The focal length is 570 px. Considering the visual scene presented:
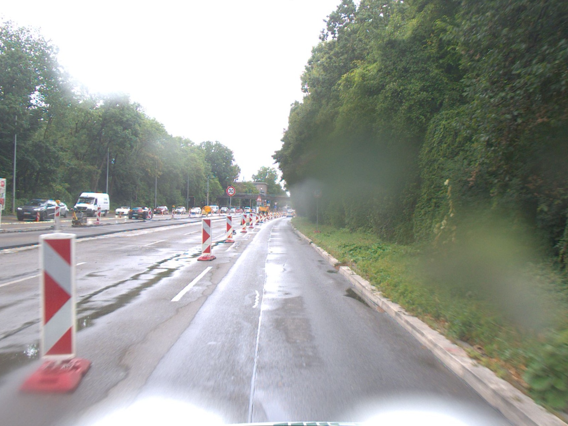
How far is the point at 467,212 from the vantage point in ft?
51.7

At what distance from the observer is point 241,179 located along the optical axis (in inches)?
1476

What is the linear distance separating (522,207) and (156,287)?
8.96 metres

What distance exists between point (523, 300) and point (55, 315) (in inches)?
242

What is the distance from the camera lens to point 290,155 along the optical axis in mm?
57951

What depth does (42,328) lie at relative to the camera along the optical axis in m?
5.01

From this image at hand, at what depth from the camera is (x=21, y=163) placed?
57.6m

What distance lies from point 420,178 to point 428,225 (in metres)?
4.06

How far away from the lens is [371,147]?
2174 cm

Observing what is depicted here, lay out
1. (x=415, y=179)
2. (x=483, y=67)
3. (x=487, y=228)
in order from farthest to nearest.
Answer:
(x=415, y=179), (x=487, y=228), (x=483, y=67)

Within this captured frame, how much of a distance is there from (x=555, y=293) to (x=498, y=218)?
6.58 m

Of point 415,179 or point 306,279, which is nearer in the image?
point 306,279

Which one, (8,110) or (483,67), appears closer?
(483,67)

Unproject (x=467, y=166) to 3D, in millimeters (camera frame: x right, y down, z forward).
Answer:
(4958, -1197, 15486)

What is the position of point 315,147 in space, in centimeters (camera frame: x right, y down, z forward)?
(297, -594, 5432)

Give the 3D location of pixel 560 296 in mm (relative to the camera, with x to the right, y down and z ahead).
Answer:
(4023, 1152, 8303)

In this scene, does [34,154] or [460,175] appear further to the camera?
[34,154]

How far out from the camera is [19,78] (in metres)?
47.2

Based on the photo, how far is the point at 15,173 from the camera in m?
52.1

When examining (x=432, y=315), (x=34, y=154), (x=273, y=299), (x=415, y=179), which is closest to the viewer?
(x=432, y=315)

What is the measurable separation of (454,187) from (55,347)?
12414mm

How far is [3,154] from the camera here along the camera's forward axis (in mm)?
53230

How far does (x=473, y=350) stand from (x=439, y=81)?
1562 centimetres
